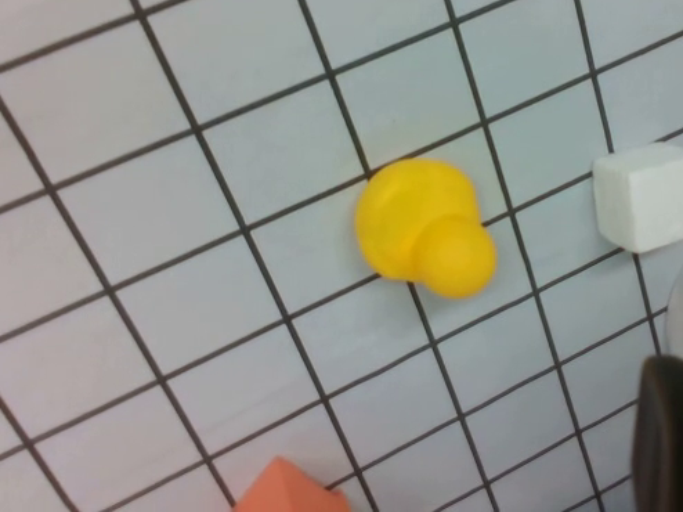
Question: Would a gripper moving from the yellow duck to the white cube seen at [646, 187] need to go leftward in the frame?
Answer: no

Question: To tow the white cube seen at [646, 187] toward the nearer side edge of the picture, do you pull it left?
Answer: no

